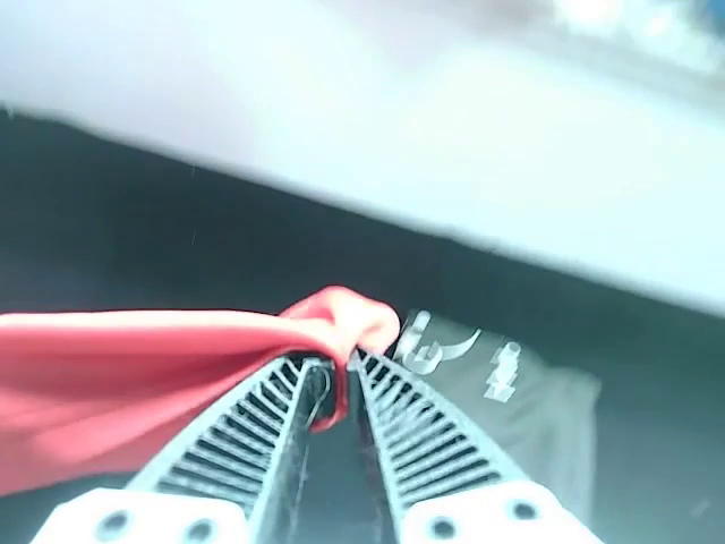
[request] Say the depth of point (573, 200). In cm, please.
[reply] Around 52.7 centimeters.
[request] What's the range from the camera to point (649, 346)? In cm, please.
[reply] It's 52.1 centimeters away.
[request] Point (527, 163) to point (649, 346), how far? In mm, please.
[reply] Looks like 222 millimeters.
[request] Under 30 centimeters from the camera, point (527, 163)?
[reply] no
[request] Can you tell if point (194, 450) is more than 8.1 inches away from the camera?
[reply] no
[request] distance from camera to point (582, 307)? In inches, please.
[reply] Approximately 21.0 inches.
